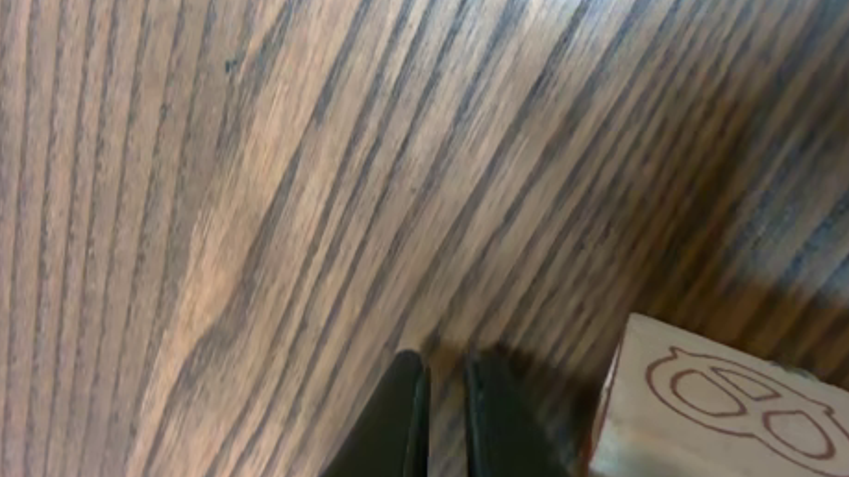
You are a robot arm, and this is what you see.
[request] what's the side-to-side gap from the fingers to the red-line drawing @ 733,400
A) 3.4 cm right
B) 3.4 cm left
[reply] A
